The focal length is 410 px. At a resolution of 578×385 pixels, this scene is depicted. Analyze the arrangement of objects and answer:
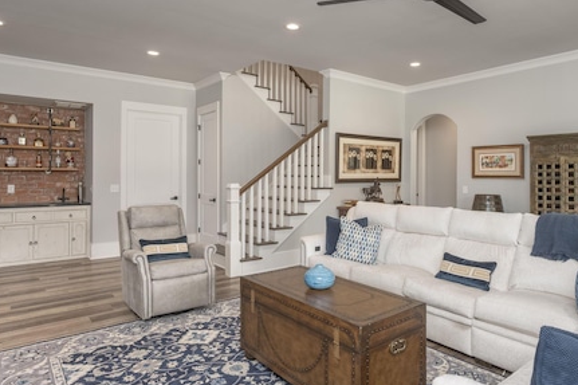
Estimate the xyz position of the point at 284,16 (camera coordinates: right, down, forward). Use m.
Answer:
(-0.03, -1.70, 3.88)

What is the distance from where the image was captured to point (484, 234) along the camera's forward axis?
3.30m

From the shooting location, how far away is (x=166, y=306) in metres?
3.80

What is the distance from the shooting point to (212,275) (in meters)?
4.04

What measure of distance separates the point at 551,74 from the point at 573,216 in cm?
301

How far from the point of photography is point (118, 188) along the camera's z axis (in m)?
6.45

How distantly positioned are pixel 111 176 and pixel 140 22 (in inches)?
116

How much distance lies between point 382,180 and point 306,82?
246 centimetres

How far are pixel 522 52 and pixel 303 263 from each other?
3734 mm

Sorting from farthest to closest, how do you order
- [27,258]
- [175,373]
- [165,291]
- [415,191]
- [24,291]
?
1. [415,191]
2. [27,258]
3. [24,291]
4. [165,291]
5. [175,373]

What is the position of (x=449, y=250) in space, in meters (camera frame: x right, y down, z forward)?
(1.39, 0.49, 3.47)

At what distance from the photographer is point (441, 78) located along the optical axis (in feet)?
20.4

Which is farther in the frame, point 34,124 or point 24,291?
point 34,124

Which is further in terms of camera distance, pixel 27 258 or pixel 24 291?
pixel 27 258

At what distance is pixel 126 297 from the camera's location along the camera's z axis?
409cm

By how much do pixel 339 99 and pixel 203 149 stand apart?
241cm

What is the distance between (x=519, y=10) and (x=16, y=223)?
21.6ft

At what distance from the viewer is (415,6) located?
3.55 meters

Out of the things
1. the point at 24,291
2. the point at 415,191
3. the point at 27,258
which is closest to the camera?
the point at 24,291

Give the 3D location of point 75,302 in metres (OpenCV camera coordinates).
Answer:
(-2.12, 1.09, 4.30)

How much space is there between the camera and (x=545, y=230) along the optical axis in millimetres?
2927

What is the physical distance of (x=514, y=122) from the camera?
17.7 ft

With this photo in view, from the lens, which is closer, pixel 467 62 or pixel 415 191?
pixel 467 62
